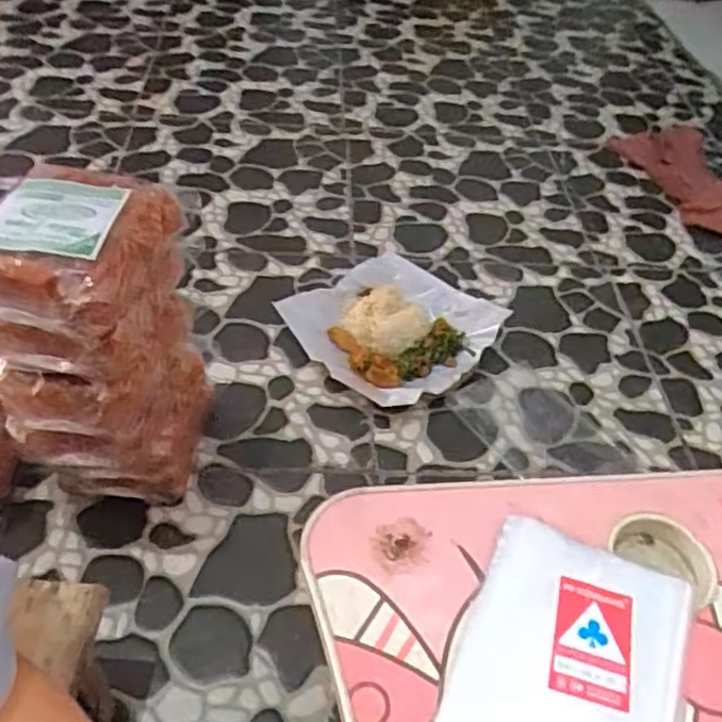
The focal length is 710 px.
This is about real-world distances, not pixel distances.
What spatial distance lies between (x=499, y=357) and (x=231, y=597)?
0.45 meters

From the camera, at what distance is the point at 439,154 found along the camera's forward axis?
1.21m

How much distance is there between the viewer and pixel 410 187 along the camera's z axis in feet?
3.82

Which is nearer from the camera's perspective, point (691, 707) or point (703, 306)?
point (691, 707)

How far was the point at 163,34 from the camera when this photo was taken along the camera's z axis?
1307 millimetres

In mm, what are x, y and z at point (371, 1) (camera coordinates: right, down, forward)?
(21, -738, 1422)

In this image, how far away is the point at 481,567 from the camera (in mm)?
500

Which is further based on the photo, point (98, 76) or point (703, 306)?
point (98, 76)

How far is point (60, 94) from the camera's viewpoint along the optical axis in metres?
1.19

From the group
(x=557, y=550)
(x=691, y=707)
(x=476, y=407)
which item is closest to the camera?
(x=691, y=707)

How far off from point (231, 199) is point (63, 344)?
58.3 cm

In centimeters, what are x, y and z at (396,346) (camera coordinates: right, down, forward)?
(4.7, -1.9, 91.9)

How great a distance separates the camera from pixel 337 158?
119.0cm

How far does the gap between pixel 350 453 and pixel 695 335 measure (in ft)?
1.74

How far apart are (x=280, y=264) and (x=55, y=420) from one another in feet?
1.60

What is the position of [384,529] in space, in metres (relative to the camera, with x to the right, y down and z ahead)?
(0.017, 0.120, 0.512)

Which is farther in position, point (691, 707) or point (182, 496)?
point (182, 496)

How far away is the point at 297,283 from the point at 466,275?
0.846 feet

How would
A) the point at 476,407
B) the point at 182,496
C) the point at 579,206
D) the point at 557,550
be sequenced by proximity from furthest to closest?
the point at 579,206 > the point at 476,407 > the point at 182,496 > the point at 557,550

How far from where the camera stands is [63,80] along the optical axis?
1196 millimetres

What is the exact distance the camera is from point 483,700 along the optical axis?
43.5 centimetres

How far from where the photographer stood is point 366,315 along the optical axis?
3.057 feet

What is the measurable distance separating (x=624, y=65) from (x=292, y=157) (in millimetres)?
800
